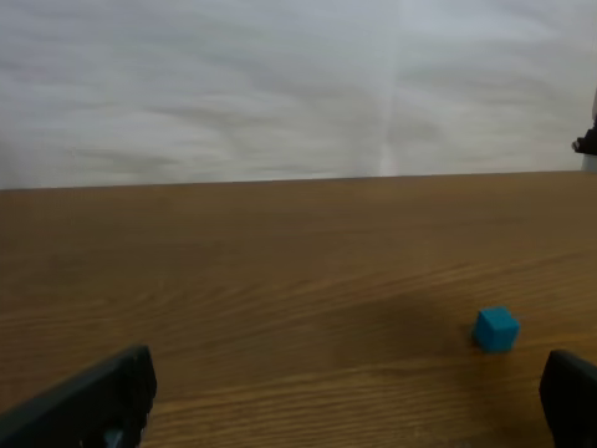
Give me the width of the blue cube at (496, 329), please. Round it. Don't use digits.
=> four centimetres
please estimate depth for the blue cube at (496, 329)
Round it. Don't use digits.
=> thirty-four centimetres
